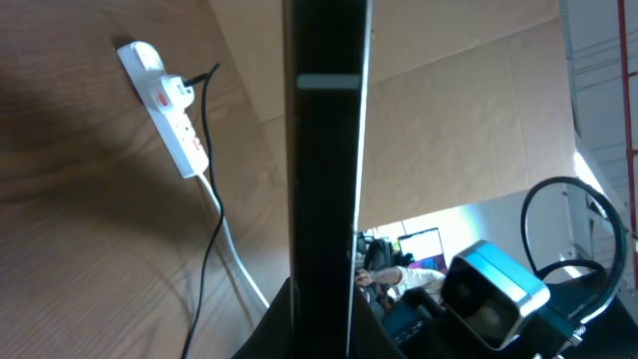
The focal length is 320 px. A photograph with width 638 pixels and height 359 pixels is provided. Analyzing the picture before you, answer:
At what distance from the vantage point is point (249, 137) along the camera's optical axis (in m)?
0.830

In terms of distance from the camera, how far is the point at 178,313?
42.0 cm

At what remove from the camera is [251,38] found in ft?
2.801

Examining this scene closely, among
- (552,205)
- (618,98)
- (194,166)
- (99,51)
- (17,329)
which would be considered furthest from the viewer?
(552,205)

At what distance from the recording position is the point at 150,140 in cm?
46.3

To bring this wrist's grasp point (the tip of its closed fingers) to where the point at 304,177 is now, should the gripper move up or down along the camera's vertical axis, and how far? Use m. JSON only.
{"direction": "up", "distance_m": 0.034}

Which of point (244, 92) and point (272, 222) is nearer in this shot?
point (272, 222)

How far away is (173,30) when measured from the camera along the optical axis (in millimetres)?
617

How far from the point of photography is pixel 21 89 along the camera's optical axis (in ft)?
1.009

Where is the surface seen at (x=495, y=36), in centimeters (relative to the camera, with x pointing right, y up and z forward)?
(42.1, 34.7, 77.6)

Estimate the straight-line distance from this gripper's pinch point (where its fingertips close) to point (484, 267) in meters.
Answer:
0.118

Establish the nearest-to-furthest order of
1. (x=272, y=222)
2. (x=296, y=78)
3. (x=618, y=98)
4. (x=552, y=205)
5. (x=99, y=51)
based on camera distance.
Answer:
(x=296, y=78)
(x=99, y=51)
(x=272, y=222)
(x=618, y=98)
(x=552, y=205)

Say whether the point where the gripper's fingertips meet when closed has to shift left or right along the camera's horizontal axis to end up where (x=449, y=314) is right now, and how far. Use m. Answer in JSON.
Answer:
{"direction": "right", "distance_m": 0.083}

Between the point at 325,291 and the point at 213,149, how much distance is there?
2.015 ft

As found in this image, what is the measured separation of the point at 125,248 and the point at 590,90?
11.392ft

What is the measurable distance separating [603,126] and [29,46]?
3.658 metres

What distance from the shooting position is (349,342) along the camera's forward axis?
66 millimetres

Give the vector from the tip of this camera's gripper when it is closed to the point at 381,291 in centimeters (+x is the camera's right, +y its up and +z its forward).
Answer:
(36.4, -64.7, 187.9)

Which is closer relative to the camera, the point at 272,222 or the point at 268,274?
the point at 268,274

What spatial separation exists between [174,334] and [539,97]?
930 millimetres

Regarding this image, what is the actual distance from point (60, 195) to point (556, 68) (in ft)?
3.259

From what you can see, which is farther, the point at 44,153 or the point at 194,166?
the point at 194,166

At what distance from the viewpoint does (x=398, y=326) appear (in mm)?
209

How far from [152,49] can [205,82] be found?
6.62 inches

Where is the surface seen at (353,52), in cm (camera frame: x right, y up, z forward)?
(0.5, 1.8, 4.7)

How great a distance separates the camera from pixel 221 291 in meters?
0.526

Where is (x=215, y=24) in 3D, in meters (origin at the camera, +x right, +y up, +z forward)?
(-0.271, 0.399, 0.825)
